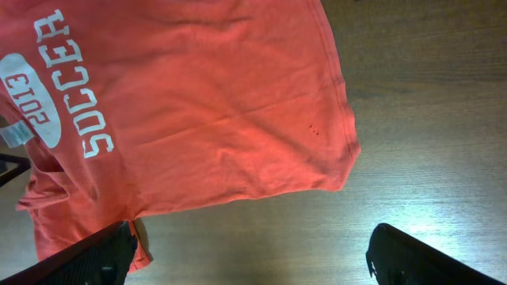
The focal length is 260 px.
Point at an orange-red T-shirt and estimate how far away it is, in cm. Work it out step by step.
Position in the image: (175, 95)
Opposite edges: (30, 128), (337, 56)
Span in the image = sqrt((337 - 30)^2 + (128 - 56)^2) = 315 px
True span ≈ 44.7 cm
Distance from the camera = focal length * true span / span in the image = 260 * 44.7 / 315 = 36.9 cm
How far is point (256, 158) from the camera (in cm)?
36.7
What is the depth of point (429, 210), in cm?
34.6
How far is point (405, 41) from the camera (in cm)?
32.3
